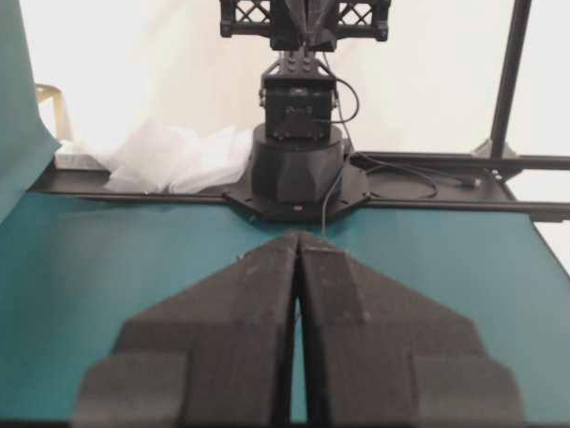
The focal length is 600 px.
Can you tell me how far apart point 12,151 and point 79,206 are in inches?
4.66

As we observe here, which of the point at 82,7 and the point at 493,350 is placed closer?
the point at 493,350

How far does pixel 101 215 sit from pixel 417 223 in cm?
38.8

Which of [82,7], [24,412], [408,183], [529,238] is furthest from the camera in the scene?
[82,7]

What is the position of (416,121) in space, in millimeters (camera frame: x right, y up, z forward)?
(266, 187, 1208)

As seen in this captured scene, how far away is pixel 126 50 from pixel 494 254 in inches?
31.99

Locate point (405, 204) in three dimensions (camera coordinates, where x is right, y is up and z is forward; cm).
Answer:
(15.1, 1.2, 75.1)

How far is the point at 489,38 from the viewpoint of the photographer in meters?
1.122

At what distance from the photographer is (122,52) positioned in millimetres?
1148

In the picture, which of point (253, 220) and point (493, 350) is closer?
point (493, 350)

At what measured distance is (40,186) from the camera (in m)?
0.807

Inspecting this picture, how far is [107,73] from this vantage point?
3.841 feet

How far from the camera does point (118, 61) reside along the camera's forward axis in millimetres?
1159

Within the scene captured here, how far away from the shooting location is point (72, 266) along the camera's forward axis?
65.3cm

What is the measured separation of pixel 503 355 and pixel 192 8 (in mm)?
846

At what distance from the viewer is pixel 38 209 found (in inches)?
29.68

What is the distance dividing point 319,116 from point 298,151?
0.054 meters

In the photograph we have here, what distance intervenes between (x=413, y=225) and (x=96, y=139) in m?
0.481

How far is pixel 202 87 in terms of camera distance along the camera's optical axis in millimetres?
1180

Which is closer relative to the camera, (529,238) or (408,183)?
(529,238)

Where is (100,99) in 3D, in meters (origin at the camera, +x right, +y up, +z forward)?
(-0.371, 0.230, 1.197)

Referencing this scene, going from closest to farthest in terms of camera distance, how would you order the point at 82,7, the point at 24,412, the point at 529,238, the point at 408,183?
the point at 24,412 < the point at 529,238 < the point at 408,183 < the point at 82,7

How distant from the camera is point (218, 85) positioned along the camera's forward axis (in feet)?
3.862
